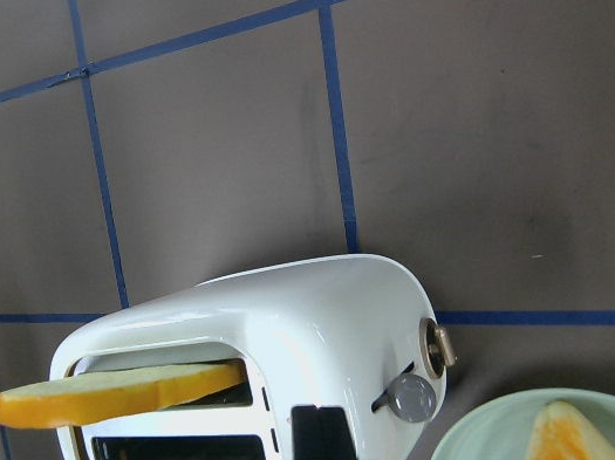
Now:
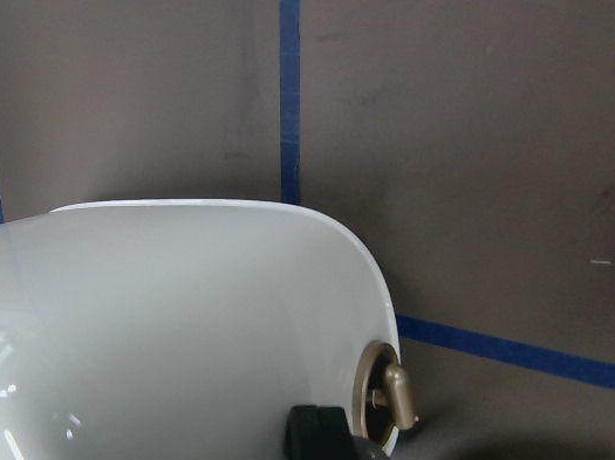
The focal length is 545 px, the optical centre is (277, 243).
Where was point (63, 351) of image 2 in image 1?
[315, 313]
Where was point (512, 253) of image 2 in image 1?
[490, 260]
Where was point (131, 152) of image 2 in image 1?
[239, 244]
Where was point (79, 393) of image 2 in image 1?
[328, 328]
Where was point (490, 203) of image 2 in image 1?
[473, 235]
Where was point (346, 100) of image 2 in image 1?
[381, 192]
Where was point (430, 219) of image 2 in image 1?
[441, 250]
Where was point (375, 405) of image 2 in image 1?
[433, 354]
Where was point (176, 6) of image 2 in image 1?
[266, 152]
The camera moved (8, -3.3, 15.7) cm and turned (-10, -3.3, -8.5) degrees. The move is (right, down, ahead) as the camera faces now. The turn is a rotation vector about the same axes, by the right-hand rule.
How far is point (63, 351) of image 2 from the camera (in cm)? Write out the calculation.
Same point in image 1: (315, 313)
Lens distortion: small
With the camera's turn undone = (315, 313) rotated by (10, 3.3, 8.5) degrees = (343, 225)
Parallax in x = 343 − 63 = 280 px
Pixels from centre = 343 − 277 = 66 px
Depth = (focal length × move right − pixels from centre × move ahead) / parallax = (545 × 8 − 66 × 15.7) / 280 = (4360 − 1036.2) / 280 = 3323.8 / 280 = 11.9 cm
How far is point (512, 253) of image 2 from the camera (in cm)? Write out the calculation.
Same point in image 1: (490, 260)
Lens distortion: small
With the camera's turn undone = (490, 260) rotated by (10, 3.3, 8.5) degrees = (530, 199)
Parallax in y = 199 − 253 = -54 px
Pixels from centre = 199 − 243 = -44 px
Depth = (focal length × move down − pixels from centre × move ahead) / parallax = (545 × (-3.3) − (-44) × 15.7) / (-54) = (-1798.5 − (-690.8)) / (-54) = -1107.7 / (-54) = 20.5 cm
